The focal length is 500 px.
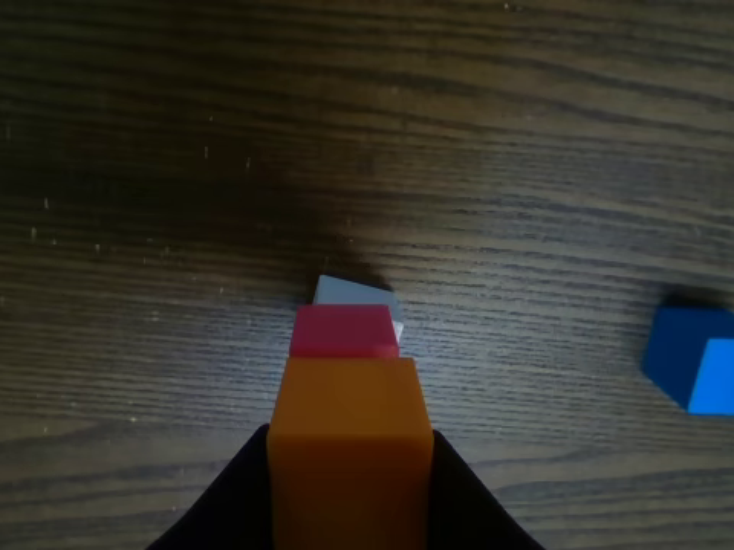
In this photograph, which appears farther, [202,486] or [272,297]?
[202,486]

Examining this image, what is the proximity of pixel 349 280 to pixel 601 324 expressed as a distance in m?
0.089

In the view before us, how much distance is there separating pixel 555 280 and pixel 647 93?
0.206 ft

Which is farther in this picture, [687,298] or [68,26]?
[687,298]

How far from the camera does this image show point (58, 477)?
18.2 centimetres

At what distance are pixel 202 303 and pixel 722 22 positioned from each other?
0.181 m

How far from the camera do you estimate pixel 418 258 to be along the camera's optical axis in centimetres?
16.4

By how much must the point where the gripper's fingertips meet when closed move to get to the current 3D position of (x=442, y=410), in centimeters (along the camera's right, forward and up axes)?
(3.2, 8.6, -1.3)

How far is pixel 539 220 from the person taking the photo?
16.3 centimetres

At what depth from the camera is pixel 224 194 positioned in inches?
6.09

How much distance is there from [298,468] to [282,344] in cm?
9.4

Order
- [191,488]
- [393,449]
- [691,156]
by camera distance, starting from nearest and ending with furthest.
[393,449], [691,156], [191,488]

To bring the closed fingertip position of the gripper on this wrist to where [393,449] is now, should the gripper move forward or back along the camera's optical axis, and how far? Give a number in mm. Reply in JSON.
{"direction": "back", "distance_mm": 17}

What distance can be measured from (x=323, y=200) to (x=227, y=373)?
0.070m

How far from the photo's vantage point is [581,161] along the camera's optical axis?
158 millimetres

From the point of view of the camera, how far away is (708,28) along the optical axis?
15.0cm

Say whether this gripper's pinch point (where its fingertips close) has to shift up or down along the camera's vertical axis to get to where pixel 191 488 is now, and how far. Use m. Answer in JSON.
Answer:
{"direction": "down", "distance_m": 0.046}

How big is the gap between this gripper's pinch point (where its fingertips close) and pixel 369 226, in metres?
0.082

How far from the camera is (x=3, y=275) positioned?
0.517 feet

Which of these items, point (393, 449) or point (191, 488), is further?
point (191, 488)

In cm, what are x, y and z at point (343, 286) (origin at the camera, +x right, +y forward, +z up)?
(-0.8, 16.3, -0.4)

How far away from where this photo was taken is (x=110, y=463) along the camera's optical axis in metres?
0.181

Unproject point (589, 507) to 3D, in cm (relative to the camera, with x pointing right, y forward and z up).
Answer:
(8.8, 20.0, -9.3)

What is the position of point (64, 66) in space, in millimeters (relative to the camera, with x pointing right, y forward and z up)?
(-89, 141, 62)

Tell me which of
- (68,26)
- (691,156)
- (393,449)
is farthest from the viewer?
(691,156)

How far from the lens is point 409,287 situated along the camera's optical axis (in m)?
0.167

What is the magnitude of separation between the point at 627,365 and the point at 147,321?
0.170m
